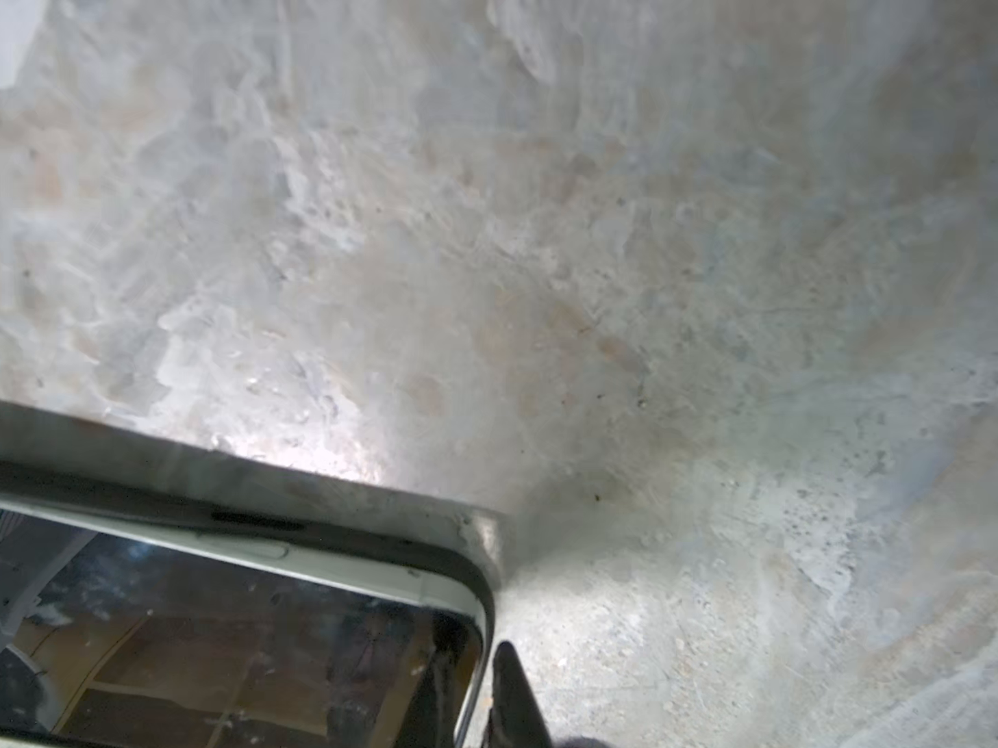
(1) How should the jaws travel relative to themselves to get to the phone? Give it in centimeters.
Solution: 9.9 centimetres to the left / 0.0 centimetres up / 1.5 centimetres forward
